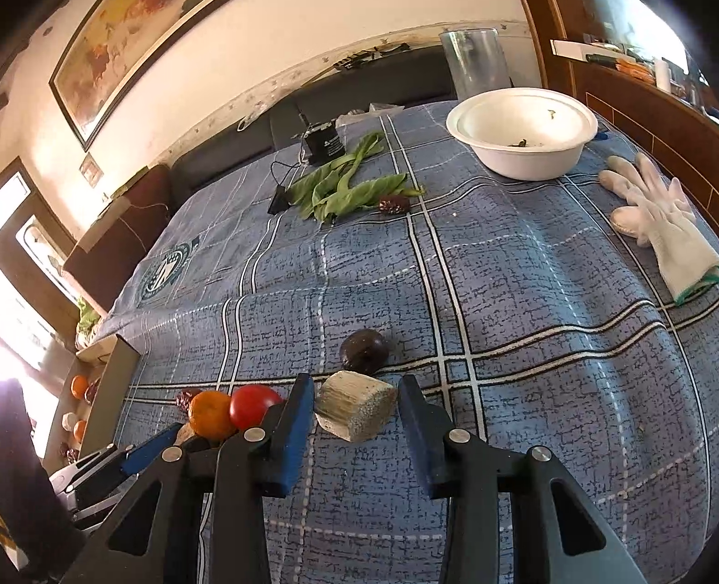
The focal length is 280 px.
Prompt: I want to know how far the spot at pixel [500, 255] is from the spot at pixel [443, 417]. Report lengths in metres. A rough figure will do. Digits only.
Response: 0.11

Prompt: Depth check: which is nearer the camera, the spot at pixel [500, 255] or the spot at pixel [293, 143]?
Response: spot at pixel [500, 255]

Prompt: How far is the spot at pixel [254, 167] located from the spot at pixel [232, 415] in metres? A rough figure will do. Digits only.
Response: 0.54

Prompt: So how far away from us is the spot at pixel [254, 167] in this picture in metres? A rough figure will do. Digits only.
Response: 0.53

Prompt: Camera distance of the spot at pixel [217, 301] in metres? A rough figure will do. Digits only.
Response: 0.23

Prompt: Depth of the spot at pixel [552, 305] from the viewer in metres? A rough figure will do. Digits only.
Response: 0.12

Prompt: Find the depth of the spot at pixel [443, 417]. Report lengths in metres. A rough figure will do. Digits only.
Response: 0.08

